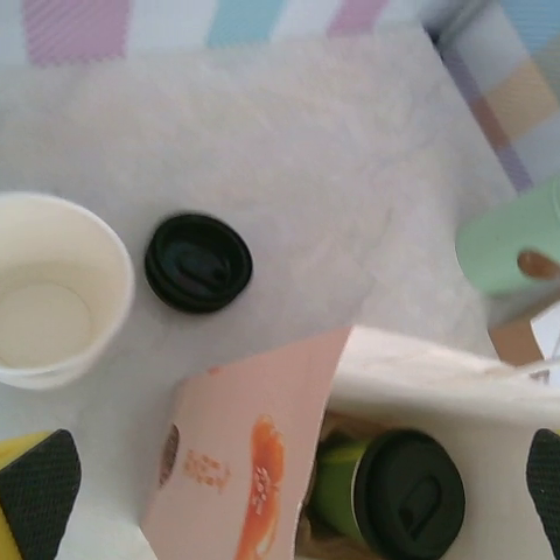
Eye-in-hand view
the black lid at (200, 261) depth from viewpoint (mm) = 396
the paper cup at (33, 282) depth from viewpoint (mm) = 304
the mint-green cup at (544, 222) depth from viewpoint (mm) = 466
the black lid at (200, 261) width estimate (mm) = 85
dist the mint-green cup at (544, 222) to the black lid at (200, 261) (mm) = 346
